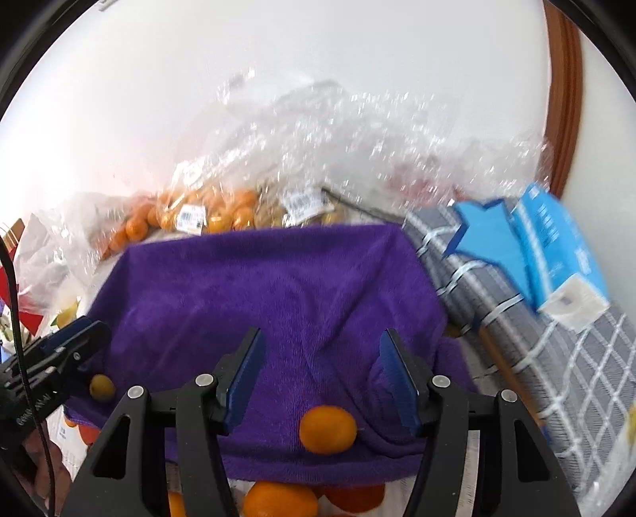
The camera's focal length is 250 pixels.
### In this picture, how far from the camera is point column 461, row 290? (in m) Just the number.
0.169

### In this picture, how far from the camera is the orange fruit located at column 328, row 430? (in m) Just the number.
0.114

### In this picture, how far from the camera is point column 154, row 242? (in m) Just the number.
0.238

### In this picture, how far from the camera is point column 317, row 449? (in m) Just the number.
0.108

